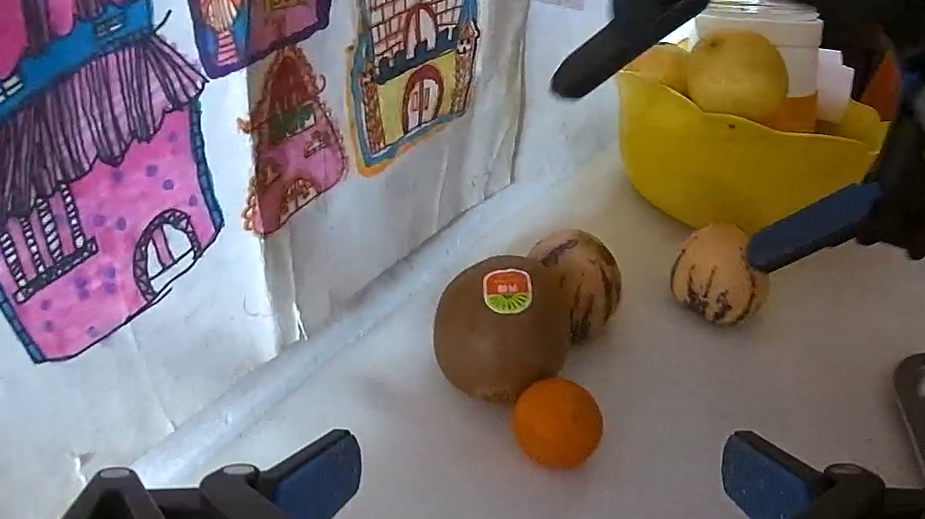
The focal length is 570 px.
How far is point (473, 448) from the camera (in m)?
0.211
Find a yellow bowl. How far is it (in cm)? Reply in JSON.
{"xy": [735, 165], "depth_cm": 29.8}
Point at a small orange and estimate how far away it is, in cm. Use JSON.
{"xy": [558, 423], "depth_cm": 19.6}
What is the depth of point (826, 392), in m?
0.256
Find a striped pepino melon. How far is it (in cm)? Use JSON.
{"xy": [581, 275], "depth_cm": 25.2}
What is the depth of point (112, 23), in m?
0.097
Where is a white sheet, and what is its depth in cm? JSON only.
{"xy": [113, 89], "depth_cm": 10.6}
